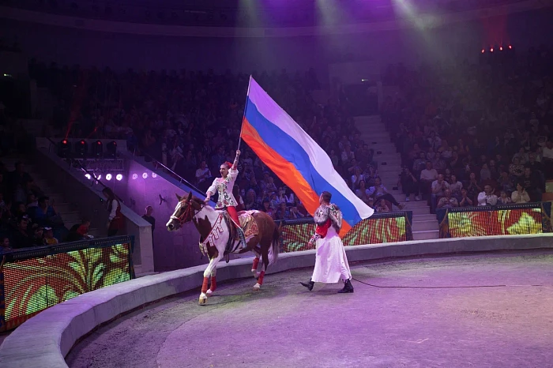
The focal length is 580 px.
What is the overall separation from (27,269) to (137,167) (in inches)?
438

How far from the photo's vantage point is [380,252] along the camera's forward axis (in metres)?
16.0

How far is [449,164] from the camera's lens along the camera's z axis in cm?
2334

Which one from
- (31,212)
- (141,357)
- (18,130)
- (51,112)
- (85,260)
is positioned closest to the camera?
(141,357)

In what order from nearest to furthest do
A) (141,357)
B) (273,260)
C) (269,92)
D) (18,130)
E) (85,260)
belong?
(141,357)
(85,260)
(273,260)
(18,130)
(269,92)

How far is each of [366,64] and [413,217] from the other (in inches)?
498

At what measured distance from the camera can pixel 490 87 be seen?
27250 millimetres

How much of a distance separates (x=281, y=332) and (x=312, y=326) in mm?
531

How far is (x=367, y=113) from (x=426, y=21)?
19.4 ft

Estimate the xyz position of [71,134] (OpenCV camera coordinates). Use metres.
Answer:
(-7.40, -1.78, 21.11)

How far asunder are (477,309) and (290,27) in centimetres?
2487

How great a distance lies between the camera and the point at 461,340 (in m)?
7.38

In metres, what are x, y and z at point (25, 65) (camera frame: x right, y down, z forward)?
(-10.60, -5.02, 24.72)

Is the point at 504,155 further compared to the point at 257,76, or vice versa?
the point at 257,76

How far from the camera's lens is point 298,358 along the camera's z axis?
7012mm

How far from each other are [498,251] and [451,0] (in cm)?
1860

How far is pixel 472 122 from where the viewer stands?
25859mm

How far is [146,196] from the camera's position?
66.6 ft

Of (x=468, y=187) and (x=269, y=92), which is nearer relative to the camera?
(x=468, y=187)

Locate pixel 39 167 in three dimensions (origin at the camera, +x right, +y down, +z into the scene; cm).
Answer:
(-809, -58, 2000)

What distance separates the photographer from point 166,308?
1067 centimetres

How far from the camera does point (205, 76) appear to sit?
28.4m

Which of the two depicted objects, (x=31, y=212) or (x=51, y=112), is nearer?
(x=31, y=212)
